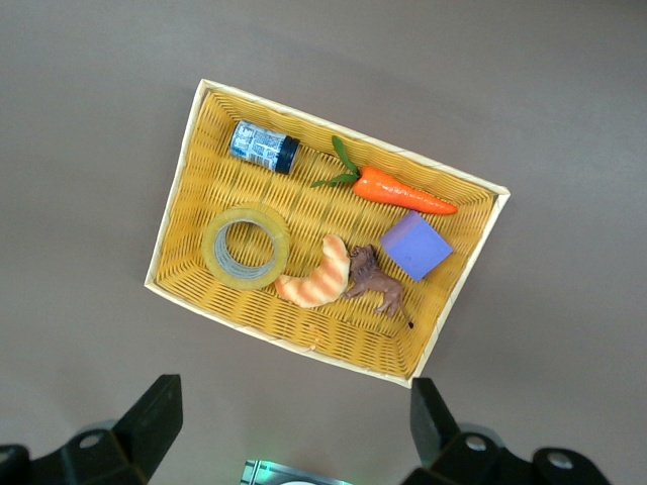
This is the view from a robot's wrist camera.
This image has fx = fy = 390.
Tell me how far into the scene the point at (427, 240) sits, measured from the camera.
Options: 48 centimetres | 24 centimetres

48 centimetres

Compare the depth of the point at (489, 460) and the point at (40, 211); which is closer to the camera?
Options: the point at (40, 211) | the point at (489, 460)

the point at (489, 460)

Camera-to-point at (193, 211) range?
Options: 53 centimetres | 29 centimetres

53 centimetres

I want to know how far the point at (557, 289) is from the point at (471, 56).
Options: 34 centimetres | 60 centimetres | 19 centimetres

34 centimetres

